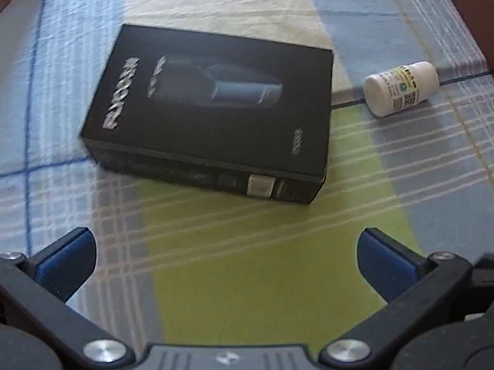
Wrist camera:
Q1. is the white pill bottle at (401, 87) thinner than 1.2 cm across
A1. Nope.

Q2. please estimate depth for the checked tablecloth at (264, 278)
A2. Close to 20.8 cm.

